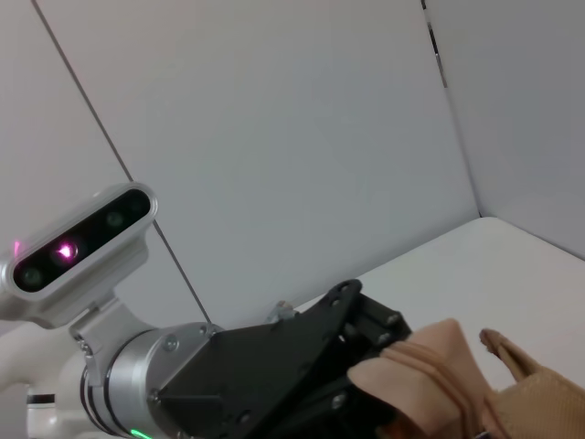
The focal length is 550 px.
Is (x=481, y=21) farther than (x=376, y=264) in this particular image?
No

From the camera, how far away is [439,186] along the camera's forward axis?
29.49 inches

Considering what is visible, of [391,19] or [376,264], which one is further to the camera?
[376,264]

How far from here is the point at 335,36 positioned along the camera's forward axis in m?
0.65

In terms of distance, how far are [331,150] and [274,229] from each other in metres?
0.12

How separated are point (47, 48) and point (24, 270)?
421mm

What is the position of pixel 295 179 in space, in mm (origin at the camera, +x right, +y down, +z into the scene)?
(-4, -52, 701)

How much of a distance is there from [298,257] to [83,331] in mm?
474

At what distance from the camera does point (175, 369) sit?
0.25 meters

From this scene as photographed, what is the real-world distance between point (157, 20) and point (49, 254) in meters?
0.42

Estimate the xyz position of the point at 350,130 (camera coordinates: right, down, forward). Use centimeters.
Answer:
(6.5, -11.4, 69.6)

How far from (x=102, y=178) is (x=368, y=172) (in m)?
0.33

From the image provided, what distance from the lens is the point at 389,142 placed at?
0.71 m

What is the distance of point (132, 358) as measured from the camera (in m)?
0.26

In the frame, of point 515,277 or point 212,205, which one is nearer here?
point 515,277

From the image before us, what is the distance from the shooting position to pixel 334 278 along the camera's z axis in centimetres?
75.8

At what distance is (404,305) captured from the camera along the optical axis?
64.3cm

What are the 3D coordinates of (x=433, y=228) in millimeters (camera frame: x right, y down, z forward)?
(187, 10, 767)

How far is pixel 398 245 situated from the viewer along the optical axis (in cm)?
76.3

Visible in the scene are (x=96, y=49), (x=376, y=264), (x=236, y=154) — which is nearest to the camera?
(x=96, y=49)

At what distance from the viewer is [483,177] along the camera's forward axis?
747 millimetres

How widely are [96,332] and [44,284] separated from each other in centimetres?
4.0

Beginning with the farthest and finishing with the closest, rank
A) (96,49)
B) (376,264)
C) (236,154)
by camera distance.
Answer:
(376,264) → (236,154) → (96,49)
